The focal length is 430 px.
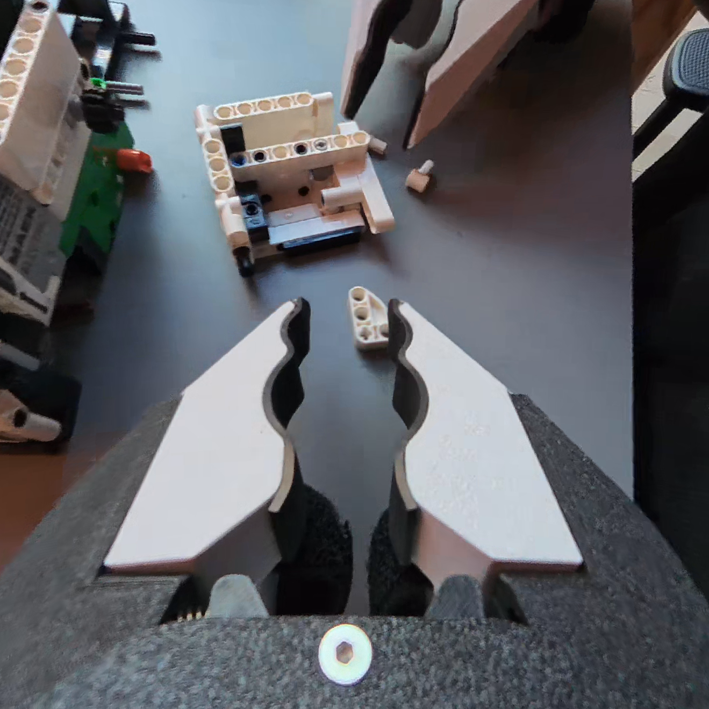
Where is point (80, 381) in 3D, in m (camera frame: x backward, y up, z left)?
(-0.152, -0.009, 0.097)

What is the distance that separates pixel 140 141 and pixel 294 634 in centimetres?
20.6

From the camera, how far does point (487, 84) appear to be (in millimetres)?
221

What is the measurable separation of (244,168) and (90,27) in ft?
0.413

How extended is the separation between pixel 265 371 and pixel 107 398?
0.083 m

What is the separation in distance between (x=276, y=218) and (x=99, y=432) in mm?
102

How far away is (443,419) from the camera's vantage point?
8.9 centimetres

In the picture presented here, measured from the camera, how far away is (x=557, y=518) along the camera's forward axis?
70mm

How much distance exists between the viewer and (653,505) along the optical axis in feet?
0.519

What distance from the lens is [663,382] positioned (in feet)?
0.562

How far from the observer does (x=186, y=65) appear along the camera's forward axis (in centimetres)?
20.6

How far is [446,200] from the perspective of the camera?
194 millimetres

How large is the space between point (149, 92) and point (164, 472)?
196 mm

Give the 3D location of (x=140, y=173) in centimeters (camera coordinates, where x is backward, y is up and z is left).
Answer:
(-18.3, 7.7, 9.1)

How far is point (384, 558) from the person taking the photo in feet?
0.465

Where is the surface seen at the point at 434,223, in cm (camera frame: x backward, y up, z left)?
(-18.9, 5.8, -3.4)

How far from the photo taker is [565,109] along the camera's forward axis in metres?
0.220
